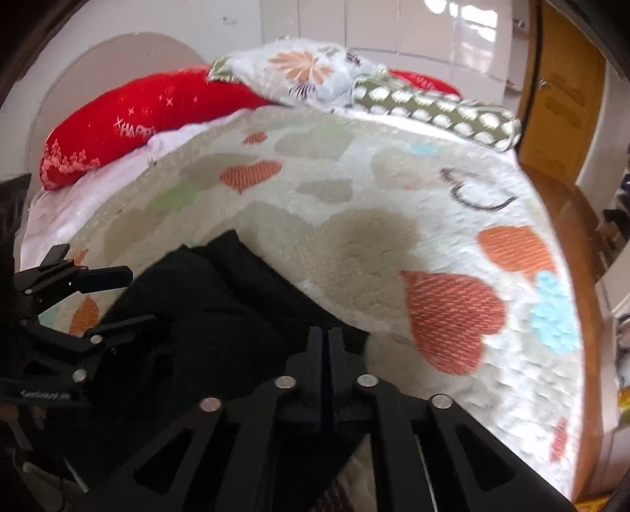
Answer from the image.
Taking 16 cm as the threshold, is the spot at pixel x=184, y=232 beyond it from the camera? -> yes
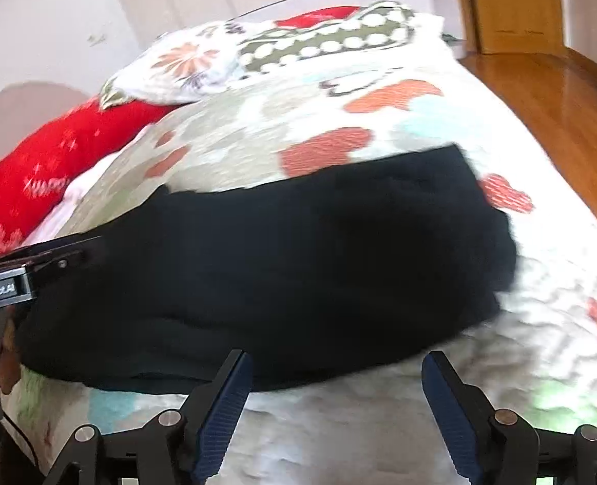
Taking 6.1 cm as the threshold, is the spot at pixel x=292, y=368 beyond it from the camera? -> yes
